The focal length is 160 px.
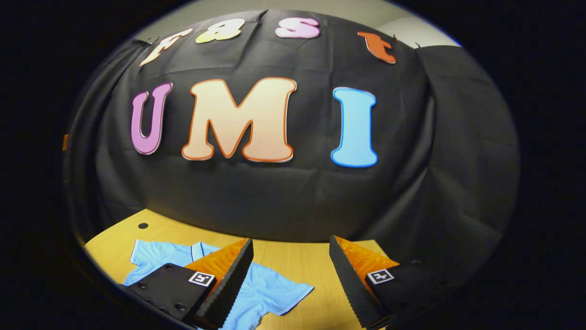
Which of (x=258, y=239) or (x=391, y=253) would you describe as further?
(x=391, y=253)

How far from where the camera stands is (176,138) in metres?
0.412

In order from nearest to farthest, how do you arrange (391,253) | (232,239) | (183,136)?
(183,136) → (232,239) → (391,253)

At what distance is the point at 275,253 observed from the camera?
1.372ft

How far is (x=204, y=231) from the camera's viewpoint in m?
0.470

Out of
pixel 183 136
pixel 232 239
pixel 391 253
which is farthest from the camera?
pixel 391 253

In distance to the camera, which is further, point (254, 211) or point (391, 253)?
point (391, 253)

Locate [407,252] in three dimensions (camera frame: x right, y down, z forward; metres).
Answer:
(0.652, 0.548, 0.547)

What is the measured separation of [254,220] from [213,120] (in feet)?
1.297

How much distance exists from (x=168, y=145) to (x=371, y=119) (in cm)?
72.6

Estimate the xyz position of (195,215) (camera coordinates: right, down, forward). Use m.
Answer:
(-0.372, 0.215, 0.473)

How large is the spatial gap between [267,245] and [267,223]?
0.091 meters

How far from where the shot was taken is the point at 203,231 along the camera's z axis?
470 mm

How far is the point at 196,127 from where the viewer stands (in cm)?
41.2

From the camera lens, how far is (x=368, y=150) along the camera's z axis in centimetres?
46.8

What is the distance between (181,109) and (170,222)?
0.515 meters

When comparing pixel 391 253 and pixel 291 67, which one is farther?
pixel 391 253

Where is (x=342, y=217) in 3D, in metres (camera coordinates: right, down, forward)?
(0.172, 0.205, 0.490)

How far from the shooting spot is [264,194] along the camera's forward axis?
0.463 m

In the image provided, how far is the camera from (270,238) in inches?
19.49

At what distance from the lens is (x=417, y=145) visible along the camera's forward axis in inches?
19.58

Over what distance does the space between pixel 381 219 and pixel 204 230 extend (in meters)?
0.710

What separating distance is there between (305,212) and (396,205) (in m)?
0.394
